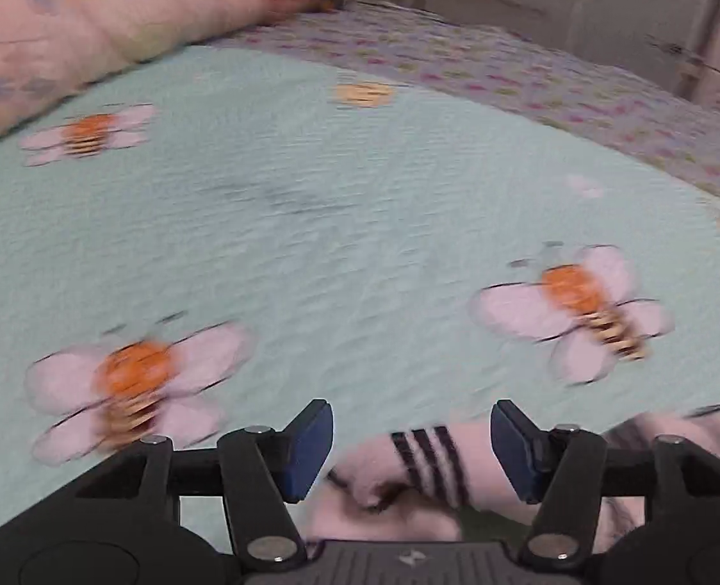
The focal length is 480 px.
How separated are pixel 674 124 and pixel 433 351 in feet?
2.96

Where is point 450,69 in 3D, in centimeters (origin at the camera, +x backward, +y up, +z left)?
(-78.1, 40.2, -15.4)

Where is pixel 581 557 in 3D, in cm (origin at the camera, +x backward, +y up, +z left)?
(-5.4, -3.7, -3.0)

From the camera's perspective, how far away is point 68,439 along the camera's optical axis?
22.0 centimetres

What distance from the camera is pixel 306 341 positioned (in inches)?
11.50

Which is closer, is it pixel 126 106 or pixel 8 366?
pixel 8 366

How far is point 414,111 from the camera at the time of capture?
59.4 cm

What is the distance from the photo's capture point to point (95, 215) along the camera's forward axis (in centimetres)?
36.3

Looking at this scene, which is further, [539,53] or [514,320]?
[539,53]

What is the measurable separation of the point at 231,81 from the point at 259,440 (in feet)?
2.05

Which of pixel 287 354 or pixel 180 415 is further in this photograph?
pixel 287 354

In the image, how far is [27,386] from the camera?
0.24m

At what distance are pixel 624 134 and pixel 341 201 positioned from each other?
575 mm

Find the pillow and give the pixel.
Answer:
(35, 26)

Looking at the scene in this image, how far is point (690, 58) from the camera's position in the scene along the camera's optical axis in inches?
60.12

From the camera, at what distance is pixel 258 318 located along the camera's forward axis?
0.993 ft

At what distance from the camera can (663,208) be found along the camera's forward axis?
1.661 feet

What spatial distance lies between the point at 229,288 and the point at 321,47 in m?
0.65
